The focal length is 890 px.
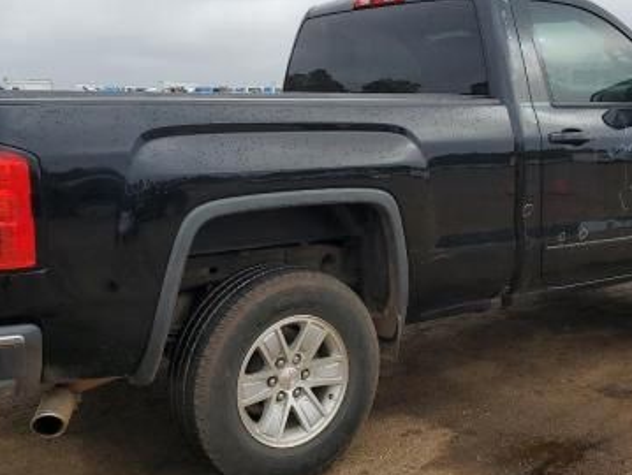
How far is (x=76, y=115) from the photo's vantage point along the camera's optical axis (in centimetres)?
273

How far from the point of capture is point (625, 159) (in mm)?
4231

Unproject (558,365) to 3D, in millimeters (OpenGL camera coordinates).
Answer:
(1292, -679, -4731)

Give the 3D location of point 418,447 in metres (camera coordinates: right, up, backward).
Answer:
(0.42, -0.86, -3.65)

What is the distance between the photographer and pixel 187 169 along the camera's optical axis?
2909 mm

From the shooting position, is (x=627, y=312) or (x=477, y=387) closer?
(x=477, y=387)

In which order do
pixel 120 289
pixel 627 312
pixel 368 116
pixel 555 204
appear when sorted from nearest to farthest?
pixel 120 289 → pixel 368 116 → pixel 555 204 → pixel 627 312

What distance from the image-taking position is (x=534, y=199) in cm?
387

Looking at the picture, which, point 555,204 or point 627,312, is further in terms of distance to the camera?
point 627,312

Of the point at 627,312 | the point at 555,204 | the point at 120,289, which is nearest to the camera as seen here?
the point at 120,289

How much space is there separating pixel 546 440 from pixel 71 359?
1.99 m

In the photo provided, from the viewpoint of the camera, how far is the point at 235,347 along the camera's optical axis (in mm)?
3079

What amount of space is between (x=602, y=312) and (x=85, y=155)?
411 centimetres

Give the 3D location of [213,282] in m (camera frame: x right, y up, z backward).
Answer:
(-0.38, -0.17, -3.29)

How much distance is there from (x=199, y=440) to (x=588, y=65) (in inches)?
101

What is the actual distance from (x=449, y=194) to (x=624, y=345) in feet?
6.79

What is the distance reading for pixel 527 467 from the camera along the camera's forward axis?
3.44 meters

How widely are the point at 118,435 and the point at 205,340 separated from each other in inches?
39.9

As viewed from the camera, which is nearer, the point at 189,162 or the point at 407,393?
the point at 189,162

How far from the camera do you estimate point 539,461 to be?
3.49 meters

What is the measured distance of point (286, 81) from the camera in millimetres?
5124

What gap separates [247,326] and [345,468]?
0.79 m

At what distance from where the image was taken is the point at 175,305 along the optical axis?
3.06m
